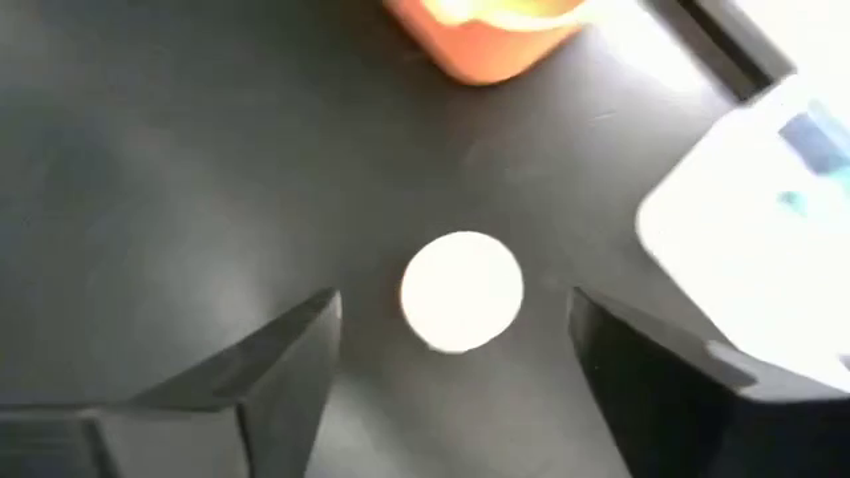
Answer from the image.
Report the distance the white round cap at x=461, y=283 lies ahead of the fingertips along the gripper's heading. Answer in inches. 2.2in
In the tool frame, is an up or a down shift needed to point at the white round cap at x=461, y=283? Down
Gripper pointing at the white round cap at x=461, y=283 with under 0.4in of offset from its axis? No
